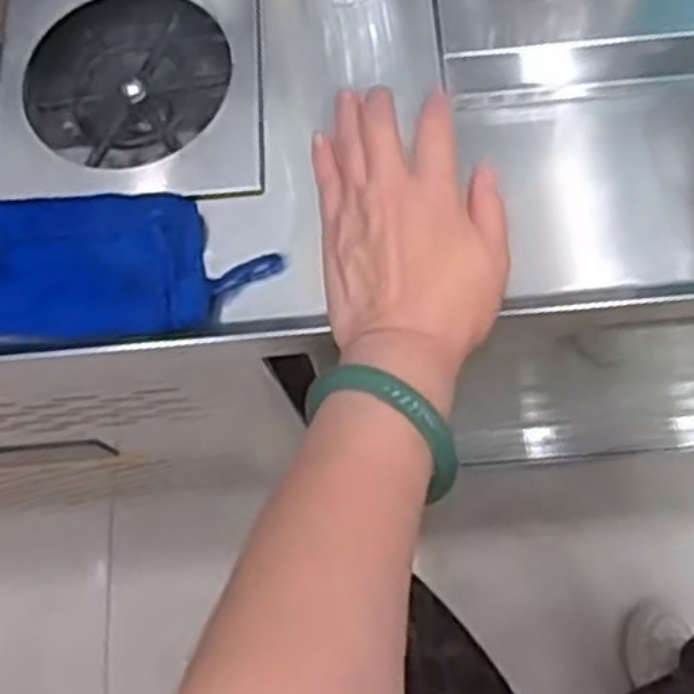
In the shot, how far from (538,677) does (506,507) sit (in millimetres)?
209

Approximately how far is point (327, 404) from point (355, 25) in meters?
0.325

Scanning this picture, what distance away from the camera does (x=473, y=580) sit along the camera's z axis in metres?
1.115

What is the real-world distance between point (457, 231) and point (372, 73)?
0.244 m

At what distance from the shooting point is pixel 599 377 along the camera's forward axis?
4.039ft

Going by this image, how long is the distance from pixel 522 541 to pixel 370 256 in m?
0.759

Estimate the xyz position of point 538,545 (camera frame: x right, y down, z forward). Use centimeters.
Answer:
(22.0, 21.9, 112.9)

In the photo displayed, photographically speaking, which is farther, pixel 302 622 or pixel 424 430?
pixel 424 430

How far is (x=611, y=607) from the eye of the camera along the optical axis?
1.117 metres

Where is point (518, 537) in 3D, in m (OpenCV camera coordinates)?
(0.197, 0.210, 1.131)

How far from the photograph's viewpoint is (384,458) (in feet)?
1.193

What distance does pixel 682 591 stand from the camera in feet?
3.669

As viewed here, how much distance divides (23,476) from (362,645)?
1.947 ft

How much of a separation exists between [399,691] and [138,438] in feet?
1.652

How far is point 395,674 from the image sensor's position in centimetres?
32.9

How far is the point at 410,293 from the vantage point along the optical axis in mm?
430

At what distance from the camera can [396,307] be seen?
43.1 centimetres

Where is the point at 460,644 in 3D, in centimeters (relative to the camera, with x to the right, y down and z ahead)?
(7.2, 18.1, 63.1)

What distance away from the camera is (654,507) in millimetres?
1137
